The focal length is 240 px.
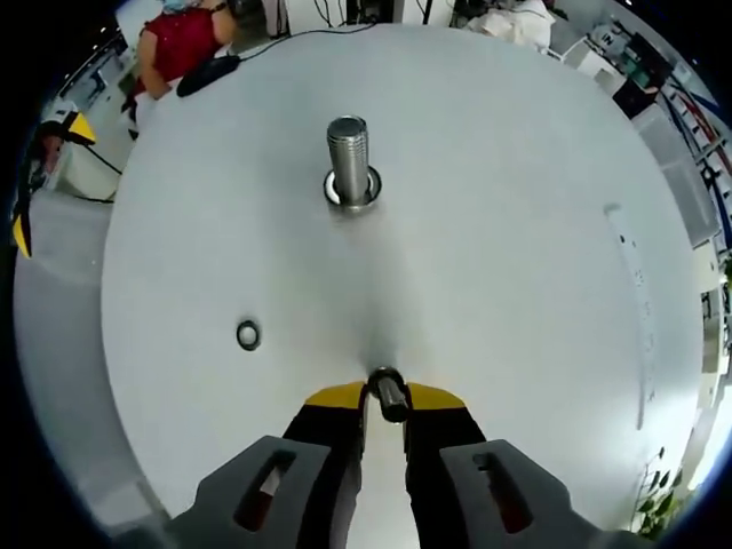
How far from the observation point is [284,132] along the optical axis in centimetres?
17.5

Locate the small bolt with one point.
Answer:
[388, 392]

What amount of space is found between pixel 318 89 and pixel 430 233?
195mm

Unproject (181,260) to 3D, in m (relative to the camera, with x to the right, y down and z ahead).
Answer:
(-0.154, -0.016, 0.148)

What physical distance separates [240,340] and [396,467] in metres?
0.132

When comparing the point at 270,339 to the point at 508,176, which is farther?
the point at 508,176

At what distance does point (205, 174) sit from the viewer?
166 millimetres

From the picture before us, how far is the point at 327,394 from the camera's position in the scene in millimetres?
91

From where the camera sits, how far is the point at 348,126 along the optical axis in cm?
9.3

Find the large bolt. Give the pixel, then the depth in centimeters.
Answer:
(349, 160), 10.7 centimeters

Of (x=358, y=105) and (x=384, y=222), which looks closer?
(x=384, y=222)

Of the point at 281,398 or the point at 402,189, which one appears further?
the point at 402,189

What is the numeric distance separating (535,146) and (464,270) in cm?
17.4

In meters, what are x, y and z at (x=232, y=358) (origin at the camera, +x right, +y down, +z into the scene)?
(-0.094, 0.052, 0.135)

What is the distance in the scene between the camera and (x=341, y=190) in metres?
0.136

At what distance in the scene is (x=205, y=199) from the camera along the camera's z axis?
0.160 metres

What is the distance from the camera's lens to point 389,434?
129mm

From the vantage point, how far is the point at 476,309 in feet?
0.482

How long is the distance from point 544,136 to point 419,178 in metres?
0.186
